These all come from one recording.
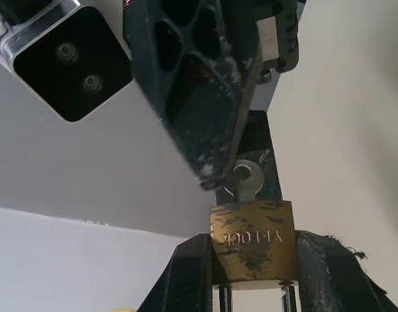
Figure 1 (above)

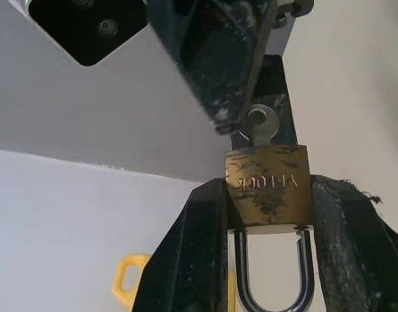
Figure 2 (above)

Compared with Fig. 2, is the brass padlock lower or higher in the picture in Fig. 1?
lower
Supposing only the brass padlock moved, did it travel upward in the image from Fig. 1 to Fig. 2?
yes
